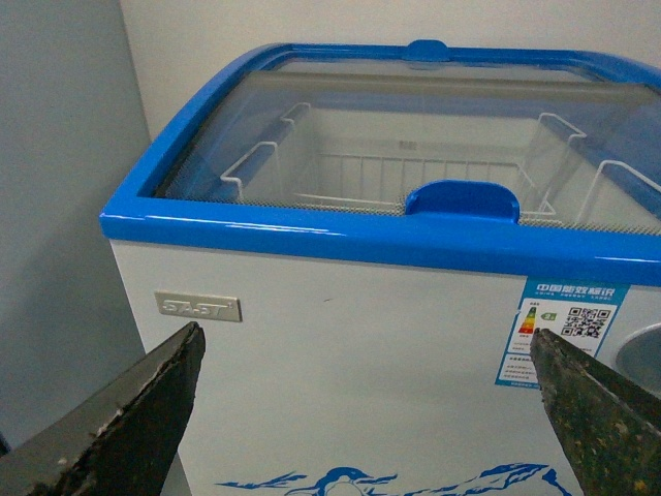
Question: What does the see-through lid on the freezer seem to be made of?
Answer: Clear glass

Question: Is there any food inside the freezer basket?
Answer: No, the basket looks empty.

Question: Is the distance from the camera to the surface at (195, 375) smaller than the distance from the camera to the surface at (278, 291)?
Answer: Yes.

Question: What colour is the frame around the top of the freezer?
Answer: Bright blue

